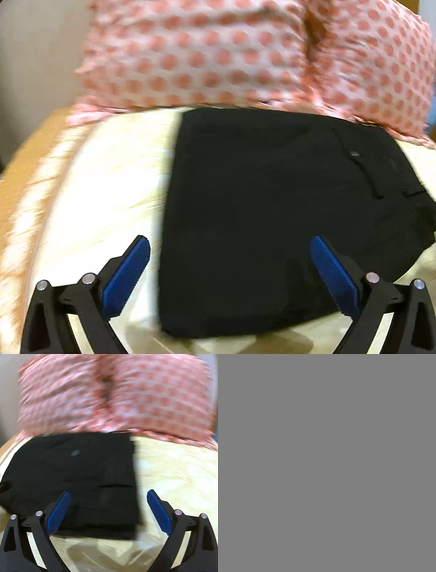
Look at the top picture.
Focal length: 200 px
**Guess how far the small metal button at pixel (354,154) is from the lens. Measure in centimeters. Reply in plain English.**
In camera coordinates, the small metal button at pixel (354,154) has a depth of 20 cm.

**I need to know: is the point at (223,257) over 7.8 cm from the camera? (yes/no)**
Yes.

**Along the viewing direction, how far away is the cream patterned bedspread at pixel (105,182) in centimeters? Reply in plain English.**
Measured from the camera, the cream patterned bedspread at pixel (105,182) is 20 cm away.

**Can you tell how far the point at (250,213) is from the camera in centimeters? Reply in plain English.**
The scene depth at the point at (250,213) is 15 cm.

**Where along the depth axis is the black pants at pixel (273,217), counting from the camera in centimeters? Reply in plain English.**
The range from the camera to the black pants at pixel (273,217) is 15 cm.

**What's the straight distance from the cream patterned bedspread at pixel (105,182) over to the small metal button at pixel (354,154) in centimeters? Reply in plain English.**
In the real scene, the cream patterned bedspread at pixel (105,182) and the small metal button at pixel (354,154) are separated by 30 cm, point to point.

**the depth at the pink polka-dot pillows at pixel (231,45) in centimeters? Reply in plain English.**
The pink polka-dot pillows at pixel (231,45) sit 26 cm from the camera.

